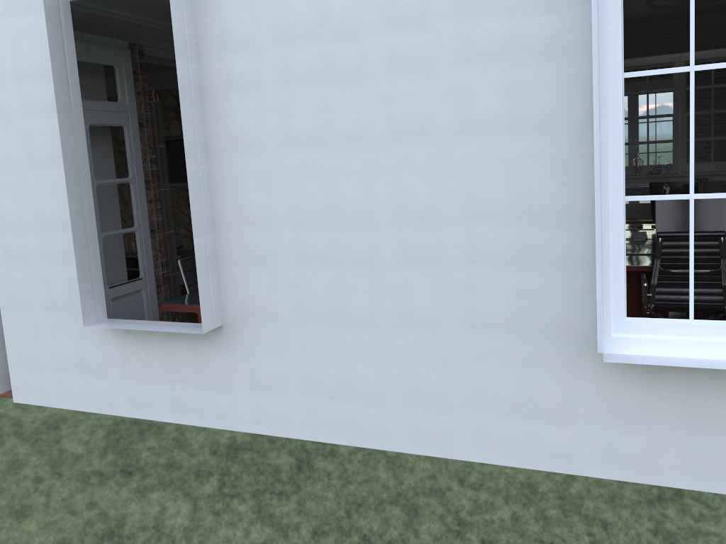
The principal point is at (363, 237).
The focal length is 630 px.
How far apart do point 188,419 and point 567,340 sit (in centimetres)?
249

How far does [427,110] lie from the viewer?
10.6 ft

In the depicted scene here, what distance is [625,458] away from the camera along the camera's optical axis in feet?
10.2

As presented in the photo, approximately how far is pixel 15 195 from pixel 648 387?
4228mm

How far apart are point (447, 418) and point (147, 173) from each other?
11.8 ft

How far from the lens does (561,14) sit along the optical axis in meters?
2.93

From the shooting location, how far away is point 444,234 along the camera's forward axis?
3.30m

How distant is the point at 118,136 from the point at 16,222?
16.7 ft

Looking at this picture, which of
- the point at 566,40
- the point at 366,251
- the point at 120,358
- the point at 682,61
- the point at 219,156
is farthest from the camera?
the point at 682,61

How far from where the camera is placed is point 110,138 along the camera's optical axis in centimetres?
571

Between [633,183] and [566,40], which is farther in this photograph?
[633,183]

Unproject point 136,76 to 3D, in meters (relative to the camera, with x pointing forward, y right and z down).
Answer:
(5.51, -1.99, -1.41)

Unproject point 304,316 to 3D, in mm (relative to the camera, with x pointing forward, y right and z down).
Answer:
(3694, -344, 471)

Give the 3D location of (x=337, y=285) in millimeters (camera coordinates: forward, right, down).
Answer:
(3581, -144, 275)

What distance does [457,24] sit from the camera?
3.12 m

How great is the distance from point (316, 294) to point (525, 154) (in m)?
1.41

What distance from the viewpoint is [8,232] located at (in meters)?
4.54

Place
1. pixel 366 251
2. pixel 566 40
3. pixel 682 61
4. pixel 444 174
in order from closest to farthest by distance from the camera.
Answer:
1. pixel 566 40
2. pixel 444 174
3. pixel 366 251
4. pixel 682 61

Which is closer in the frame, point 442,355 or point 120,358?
point 442,355

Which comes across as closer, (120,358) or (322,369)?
(322,369)

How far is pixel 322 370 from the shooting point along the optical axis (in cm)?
370

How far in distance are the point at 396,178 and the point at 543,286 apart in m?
0.94

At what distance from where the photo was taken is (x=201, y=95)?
3.75 meters
